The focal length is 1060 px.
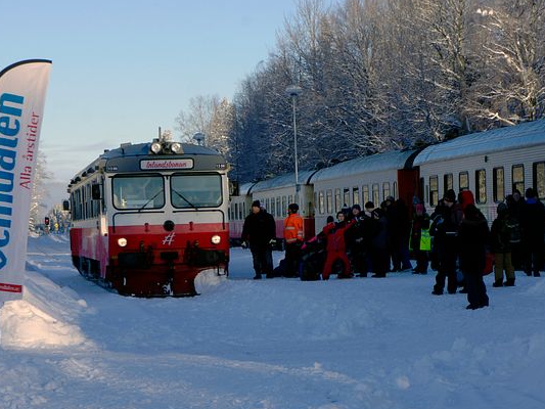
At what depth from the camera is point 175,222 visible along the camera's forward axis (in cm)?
1989

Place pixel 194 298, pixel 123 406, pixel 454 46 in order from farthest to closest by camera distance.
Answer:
pixel 454 46 → pixel 194 298 → pixel 123 406

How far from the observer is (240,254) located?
43.9m

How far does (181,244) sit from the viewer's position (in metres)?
19.8

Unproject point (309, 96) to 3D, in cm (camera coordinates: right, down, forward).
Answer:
(216, -632, 6219)

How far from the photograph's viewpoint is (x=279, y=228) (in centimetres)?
4570

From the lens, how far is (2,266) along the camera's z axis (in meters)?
12.5

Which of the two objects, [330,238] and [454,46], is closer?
[330,238]

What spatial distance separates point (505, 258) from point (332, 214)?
870 inches

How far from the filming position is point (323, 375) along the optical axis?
9.37m

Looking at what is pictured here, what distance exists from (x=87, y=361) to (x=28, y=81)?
3781 millimetres

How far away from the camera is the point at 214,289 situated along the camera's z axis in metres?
19.7

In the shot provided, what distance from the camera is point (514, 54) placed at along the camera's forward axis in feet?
138

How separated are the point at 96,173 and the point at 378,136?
33.6 metres

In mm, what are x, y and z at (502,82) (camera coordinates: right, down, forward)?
(9383, -4985, 43066)

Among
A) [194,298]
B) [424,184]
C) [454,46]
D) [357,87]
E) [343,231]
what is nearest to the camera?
[194,298]

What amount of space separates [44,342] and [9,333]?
1.41 ft

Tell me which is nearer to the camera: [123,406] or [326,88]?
[123,406]

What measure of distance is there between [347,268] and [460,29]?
24768mm

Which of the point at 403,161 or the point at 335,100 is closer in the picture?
the point at 403,161

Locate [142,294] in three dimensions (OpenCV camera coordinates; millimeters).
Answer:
(-2433, 1697, 20010)

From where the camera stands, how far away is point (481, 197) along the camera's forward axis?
89.5 ft

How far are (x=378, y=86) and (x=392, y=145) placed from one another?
4.14m
